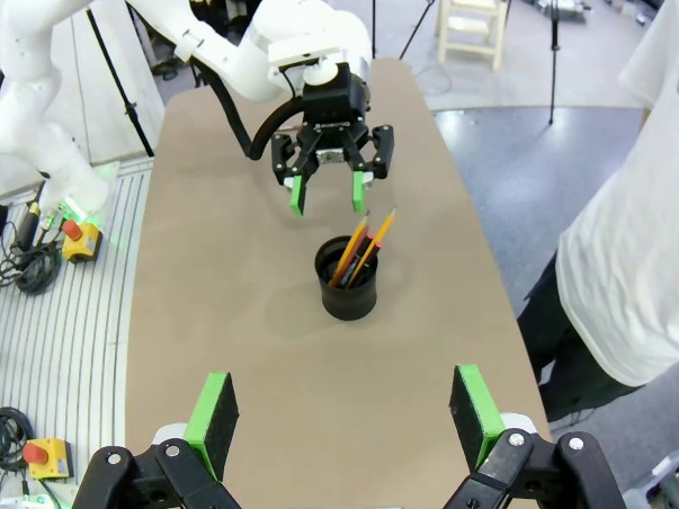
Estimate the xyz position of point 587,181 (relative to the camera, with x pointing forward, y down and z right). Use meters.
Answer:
(1.939, -0.405, 1.364)

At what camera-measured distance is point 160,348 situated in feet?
1.895

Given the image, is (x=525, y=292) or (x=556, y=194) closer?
(x=525, y=292)

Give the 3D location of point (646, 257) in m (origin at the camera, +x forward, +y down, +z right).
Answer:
(0.467, 0.002, 0.440)

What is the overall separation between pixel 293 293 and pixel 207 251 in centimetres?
17.4

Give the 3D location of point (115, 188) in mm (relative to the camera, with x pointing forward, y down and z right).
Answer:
(964, -177, -595)

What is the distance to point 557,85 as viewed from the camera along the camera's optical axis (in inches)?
95.32

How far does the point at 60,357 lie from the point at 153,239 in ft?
1.193

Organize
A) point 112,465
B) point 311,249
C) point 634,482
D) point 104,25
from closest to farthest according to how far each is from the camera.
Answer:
1. point 112,465
2. point 311,249
3. point 634,482
4. point 104,25

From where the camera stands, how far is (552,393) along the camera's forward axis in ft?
2.770

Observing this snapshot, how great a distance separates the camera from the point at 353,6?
3103mm

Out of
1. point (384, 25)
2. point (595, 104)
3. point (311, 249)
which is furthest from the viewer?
point (384, 25)

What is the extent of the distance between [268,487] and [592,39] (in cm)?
408.6

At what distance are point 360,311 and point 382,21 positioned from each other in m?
3.068

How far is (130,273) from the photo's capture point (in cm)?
81.4

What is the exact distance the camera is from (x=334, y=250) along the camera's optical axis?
1.834 ft

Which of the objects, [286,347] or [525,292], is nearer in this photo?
[286,347]

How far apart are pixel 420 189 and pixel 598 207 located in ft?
1.041

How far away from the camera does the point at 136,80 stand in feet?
5.897

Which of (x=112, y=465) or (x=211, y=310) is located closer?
(x=112, y=465)

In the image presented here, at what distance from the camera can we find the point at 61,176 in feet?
2.576

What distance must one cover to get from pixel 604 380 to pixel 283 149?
0.724 m

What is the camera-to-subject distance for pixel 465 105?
2.302 meters
